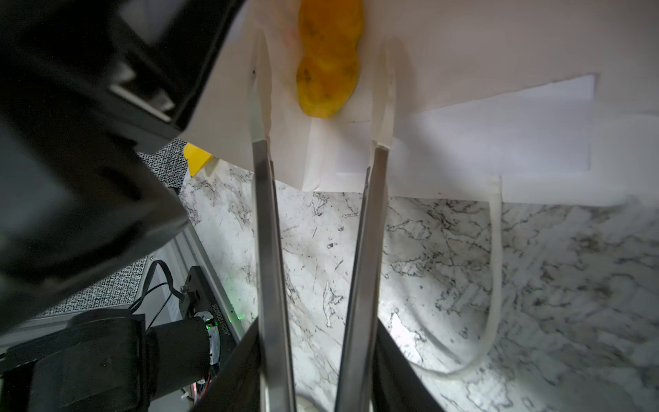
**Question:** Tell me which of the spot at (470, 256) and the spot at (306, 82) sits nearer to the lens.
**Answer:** the spot at (470, 256)

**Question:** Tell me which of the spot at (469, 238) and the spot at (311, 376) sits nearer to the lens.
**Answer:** the spot at (469, 238)

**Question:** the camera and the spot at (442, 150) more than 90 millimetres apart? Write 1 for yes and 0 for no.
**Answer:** 1

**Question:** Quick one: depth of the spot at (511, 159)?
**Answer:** 119 millimetres

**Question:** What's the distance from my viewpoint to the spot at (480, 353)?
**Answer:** 118 millimetres

